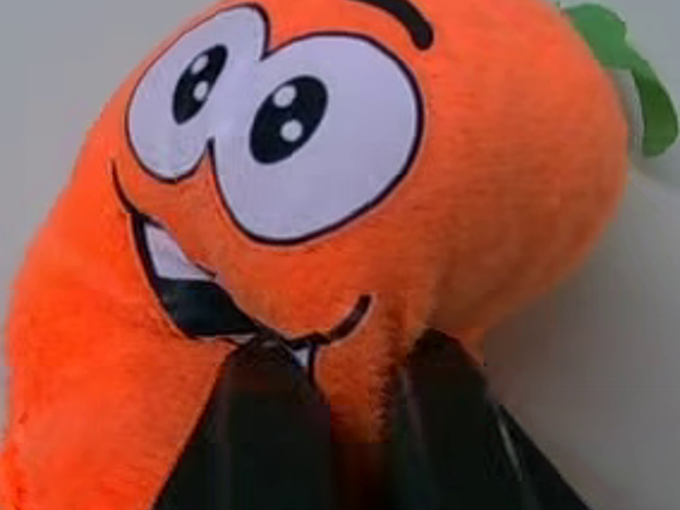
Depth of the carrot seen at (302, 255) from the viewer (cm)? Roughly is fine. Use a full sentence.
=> The carrot seen at (302, 255) is at a depth of 9 centimeters.
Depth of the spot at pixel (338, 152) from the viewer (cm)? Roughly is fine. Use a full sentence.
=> The spot at pixel (338, 152) is at a depth of 9 centimeters.
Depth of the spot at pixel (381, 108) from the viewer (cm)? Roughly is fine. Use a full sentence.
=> The spot at pixel (381, 108) is at a depth of 9 centimeters.
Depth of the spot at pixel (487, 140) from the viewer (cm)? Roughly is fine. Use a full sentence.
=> The spot at pixel (487, 140) is at a depth of 9 centimeters.
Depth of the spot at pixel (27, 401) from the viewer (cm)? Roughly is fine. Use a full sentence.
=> The spot at pixel (27, 401) is at a depth of 11 centimeters.
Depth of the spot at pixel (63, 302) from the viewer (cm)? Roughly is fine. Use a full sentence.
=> The spot at pixel (63, 302) is at a depth of 11 centimeters.
